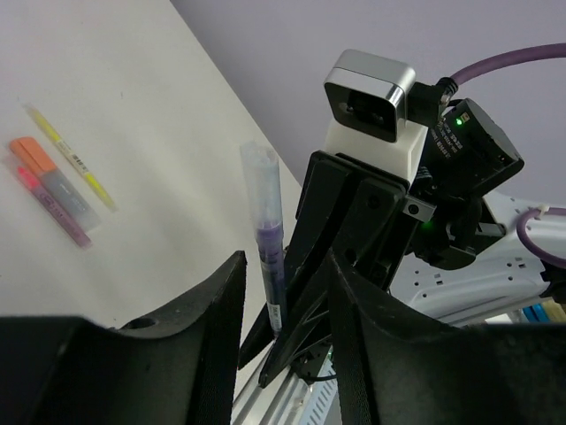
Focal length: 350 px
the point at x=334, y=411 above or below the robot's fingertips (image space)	below
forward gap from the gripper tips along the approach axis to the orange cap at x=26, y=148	19.7 cm
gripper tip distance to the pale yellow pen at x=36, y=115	39.6 cm
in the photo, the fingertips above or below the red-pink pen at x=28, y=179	below
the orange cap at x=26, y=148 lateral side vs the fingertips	left
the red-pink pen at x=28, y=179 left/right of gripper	left
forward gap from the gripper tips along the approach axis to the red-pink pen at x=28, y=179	16.9 cm
